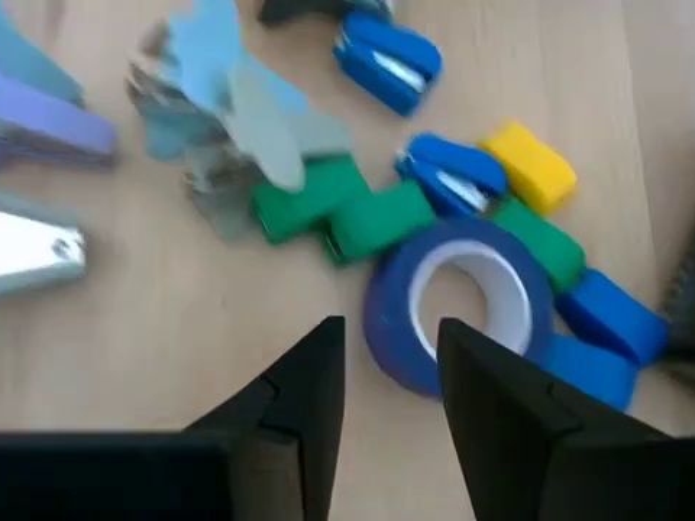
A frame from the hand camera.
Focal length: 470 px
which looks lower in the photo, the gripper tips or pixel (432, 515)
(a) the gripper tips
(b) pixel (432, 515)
b
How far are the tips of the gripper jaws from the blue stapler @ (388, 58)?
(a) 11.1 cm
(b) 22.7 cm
a
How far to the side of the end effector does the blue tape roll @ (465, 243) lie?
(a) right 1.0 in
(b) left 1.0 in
a
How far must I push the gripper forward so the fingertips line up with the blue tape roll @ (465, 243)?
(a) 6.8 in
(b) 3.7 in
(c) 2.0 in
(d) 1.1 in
c
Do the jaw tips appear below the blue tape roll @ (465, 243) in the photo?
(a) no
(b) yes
b
